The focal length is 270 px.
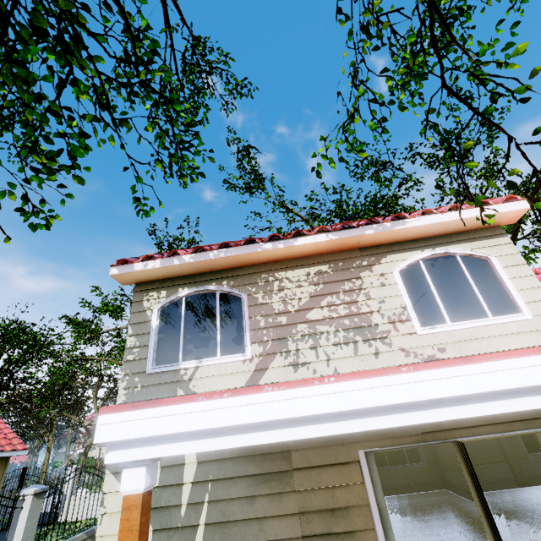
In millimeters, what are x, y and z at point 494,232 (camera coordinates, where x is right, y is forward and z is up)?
(4666, 5645, 785)

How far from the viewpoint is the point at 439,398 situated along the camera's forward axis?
167 centimetres

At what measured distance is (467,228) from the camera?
5.68 metres

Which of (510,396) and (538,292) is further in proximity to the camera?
(538,292)

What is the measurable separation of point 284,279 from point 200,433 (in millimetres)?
4127

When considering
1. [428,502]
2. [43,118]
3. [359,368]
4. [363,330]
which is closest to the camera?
[43,118]

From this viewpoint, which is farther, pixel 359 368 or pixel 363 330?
pixel 363 330

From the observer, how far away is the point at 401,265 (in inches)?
218

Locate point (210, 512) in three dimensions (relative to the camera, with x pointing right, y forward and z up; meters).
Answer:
(-0.88, 3.95, -3.54)

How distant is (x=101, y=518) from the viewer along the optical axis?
13.3ft

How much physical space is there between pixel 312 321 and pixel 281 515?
291 cm

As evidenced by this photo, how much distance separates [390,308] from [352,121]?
3323mm

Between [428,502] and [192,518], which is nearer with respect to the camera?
[192,518]

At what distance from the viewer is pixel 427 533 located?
6441 millimetres

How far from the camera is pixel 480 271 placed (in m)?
5.33

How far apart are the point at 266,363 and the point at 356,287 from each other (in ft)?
7.51

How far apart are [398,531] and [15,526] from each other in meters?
8.95

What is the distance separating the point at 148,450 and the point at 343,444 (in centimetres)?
347

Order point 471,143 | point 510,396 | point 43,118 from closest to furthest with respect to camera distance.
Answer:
point 510,396, point 43,118, point 471,143

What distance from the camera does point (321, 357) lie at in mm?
4828

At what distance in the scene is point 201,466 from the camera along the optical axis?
4246 millimetres

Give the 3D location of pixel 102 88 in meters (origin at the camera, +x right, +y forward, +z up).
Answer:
(-1.98, 3.19, 2.15)

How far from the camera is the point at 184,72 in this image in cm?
825
